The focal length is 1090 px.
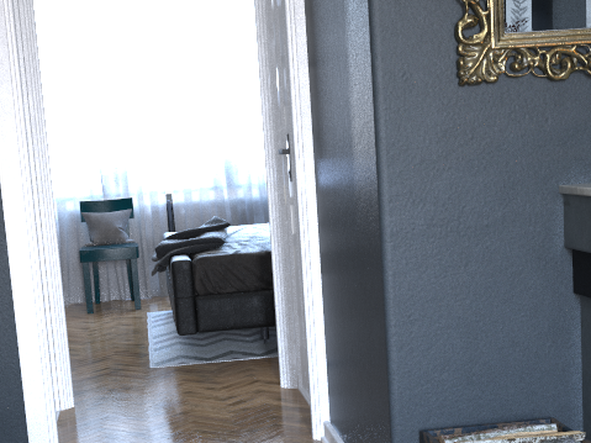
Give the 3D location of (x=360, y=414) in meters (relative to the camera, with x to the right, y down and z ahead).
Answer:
(0.21, 0.62, 3.49)

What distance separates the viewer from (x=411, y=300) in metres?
3.02

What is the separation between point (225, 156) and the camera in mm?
8562

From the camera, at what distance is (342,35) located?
3362 millimetres

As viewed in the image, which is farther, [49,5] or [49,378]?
[49,5]

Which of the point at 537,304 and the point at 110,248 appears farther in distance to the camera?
the point at 110,248

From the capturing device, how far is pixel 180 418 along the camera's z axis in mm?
4628

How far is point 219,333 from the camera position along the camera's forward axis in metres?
6.69

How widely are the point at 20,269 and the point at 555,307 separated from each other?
1.93m

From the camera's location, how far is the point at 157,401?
196 inches

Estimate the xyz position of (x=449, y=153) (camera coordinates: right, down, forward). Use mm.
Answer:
(418, -181, 3013)

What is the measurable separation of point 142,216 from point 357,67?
5515mm

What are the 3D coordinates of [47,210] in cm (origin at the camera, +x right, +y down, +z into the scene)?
(-111, -5, 488)

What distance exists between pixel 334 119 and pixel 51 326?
6.32 ft

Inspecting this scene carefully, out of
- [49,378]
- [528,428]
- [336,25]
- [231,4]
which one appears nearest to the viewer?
[528,428]

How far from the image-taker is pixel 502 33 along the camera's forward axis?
2.98m

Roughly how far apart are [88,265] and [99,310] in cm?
38

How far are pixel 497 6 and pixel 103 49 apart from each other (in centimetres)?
587

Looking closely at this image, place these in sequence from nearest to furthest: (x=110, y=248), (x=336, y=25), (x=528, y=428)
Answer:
(x=528, y=428) → (x=336, y=25) → (x=110, y=248)

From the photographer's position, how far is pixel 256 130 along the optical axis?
8.56 metres

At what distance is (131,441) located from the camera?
170 inches

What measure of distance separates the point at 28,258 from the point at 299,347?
4.97 feet

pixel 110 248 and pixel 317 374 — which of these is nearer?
pixel 317 374
